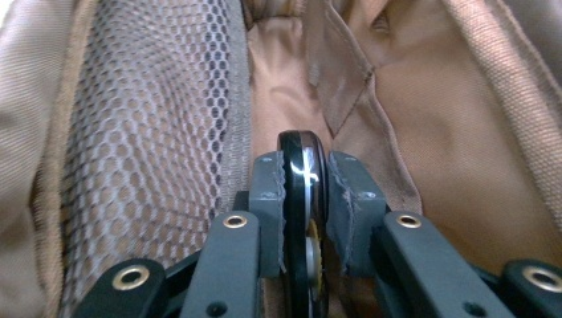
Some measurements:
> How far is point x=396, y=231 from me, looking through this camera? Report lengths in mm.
I'd say 68 mm.
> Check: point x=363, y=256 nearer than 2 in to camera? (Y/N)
N
